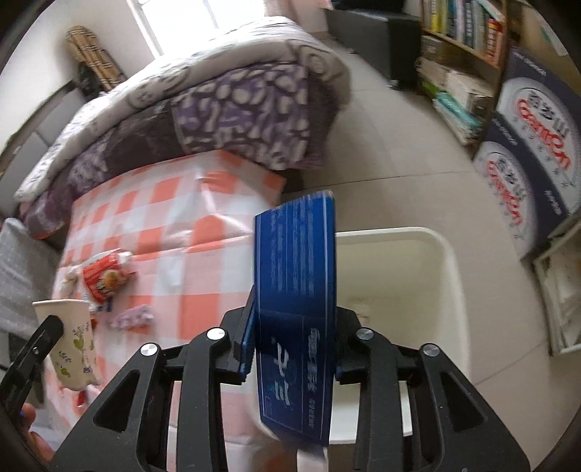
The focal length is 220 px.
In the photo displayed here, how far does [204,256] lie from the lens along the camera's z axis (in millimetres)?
271

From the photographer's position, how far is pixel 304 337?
8.0cm

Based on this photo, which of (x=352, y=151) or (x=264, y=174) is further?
(x=352, y=151)

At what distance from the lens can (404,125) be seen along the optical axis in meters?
0.699

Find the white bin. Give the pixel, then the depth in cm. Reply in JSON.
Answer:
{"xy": [446, 254], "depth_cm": 20.7}

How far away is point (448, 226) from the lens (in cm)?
48.7

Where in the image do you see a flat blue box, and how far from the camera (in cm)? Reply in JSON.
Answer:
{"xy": [296, 290], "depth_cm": 8.5}

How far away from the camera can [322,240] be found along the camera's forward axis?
0.264 ft

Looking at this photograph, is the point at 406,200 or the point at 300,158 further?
the point at 406,200

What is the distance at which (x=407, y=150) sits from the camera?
63.6cm

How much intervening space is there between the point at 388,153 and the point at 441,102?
13.14 inches

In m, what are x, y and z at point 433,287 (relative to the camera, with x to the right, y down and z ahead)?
(0.181, 0.063, 0.239)

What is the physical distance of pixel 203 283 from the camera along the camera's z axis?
9.95 inches

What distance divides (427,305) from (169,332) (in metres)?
0.339

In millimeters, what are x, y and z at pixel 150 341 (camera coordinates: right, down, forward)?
(-186, 136, 230)

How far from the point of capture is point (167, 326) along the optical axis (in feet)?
0.773

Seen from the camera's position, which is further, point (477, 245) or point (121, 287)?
point (477, 245)

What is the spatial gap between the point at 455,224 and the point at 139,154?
2.698 feet

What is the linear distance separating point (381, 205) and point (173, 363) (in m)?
0.584
